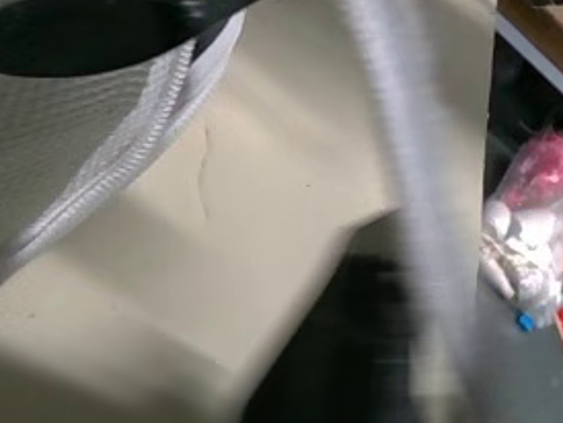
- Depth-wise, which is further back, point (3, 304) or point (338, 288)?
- Farther: point (3, 304)
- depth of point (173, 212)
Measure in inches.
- About 6.9 inches.
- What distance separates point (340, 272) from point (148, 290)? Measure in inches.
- About 3.4 inches apart.
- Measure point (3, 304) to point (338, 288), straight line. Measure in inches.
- 3.2 inches or so.
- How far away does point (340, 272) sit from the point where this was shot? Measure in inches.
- Somewhere near 3.2 inches.
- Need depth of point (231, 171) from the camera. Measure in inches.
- 7.6 inches, roughly.
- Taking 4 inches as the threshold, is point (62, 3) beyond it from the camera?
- no
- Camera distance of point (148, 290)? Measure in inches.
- That's 6.4 inches.
